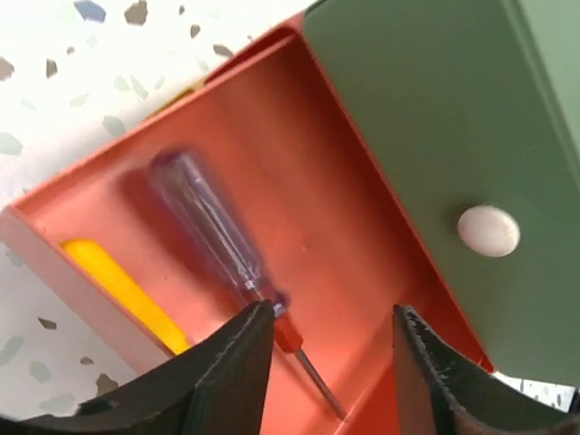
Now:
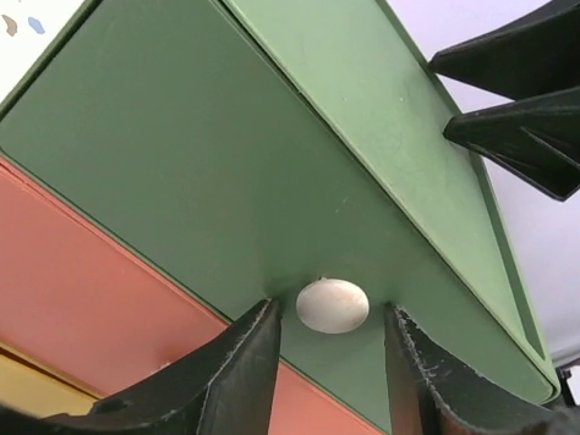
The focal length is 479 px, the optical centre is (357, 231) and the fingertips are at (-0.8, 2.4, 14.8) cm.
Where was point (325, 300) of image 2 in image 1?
[484, 223]
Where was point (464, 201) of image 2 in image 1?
out of view
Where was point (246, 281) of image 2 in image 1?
[428, 184]
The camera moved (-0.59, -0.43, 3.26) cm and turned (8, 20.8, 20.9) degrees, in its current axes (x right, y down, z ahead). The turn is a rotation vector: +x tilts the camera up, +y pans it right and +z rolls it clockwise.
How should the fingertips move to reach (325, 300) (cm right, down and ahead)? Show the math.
In image 1: (484, 223)
Lens distortion: small
Without the rotation = (484, 223) rotated by (-8, -20.8, -20.9) degrees = (312, 276)
Disparity in y = 276 - 300 = -24 px
Pixels from centre = 276 - 231 = 45 px
Depth = (focal length × move down - pixels from centre × move ahead) / disparity = (479 × (-0.43) - 45 × 3.26) / (-24) = (-205.97 - 146.7) / (-24) = -352.67 / (-24) = 14.7 cm
Right of the camera = (x - centre x) × depth / focal length = (325 - 357) × 14.7 / 479 = -1.0 cm
Down from the camera = (y - centre y) × depth / focal length = (300 - 231) × 14.7 / 479 = 2.1 cm
From the fingertips = (right, down, depth) - fingertips = (-1.0, 2.1, 14.7) - (-0.8, 2.4, 14.8) = (-0.2, -0.3, -0.1) cm
Would closing now pinch that exact spot? yes
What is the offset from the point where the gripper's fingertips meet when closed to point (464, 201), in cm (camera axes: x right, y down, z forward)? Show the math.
In image 1: out of view, so can't triangulate
Depth ≈ 21.5 cm
Right of the camera = (x - centre x) × depth / focal length = (464 - 357) × 21.5 / 479 = 4.8 cm
Down from the camera = (y - centre y) × depth / focal length = (201 - 231) × 21.5 / 479 = -1.3 cm
From the fingertips = (right, down, depth) - fingertips = (4.8, -1.3, 21.5) - (-0.8, 2.4, 14.8) = (5.6, -3.7, 6.7) cm
Would closing now pinch that exact spot? no
